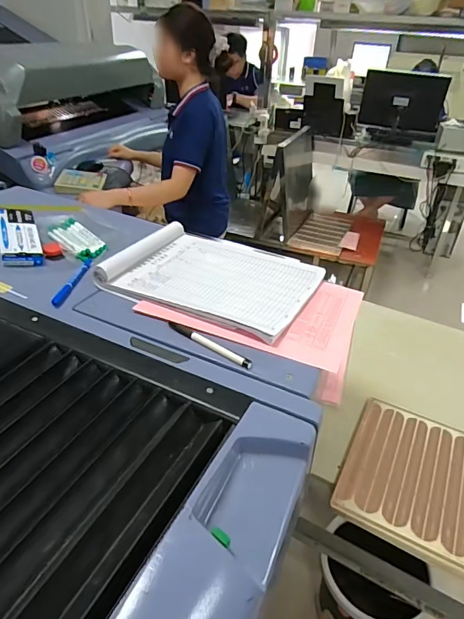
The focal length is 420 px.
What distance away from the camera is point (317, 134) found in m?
2.646

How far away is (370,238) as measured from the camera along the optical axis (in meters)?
2.532

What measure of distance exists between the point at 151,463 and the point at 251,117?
8.618ft

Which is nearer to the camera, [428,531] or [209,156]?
[428,531]

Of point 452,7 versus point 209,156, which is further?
point 452,7

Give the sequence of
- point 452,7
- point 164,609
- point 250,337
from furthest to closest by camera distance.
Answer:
point 452,7
point 250,337
point 164,609

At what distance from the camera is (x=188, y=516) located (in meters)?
0.361

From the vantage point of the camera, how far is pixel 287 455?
0.444 meters

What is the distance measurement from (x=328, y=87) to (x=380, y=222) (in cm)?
85.7

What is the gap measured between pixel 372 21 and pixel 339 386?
2.402 meters

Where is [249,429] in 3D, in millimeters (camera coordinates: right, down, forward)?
(18, 124, 440)

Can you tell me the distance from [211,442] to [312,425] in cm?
10.9

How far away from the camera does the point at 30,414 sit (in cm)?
45.6

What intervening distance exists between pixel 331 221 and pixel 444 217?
0.684 meters

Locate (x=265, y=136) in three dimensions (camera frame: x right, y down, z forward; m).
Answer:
(0.209, -1.085, 2.666)

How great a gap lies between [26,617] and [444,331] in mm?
912

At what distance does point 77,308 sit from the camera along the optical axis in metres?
0.616

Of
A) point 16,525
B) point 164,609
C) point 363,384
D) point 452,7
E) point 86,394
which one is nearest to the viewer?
point 164,609

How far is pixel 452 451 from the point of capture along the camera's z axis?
0.698 metres

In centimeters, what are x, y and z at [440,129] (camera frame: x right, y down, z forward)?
(118.3, -102.5, 241.3)

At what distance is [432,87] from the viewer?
7.729 ft

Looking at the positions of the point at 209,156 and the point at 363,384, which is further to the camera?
the point at 209,156

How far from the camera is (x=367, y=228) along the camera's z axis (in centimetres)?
263.6
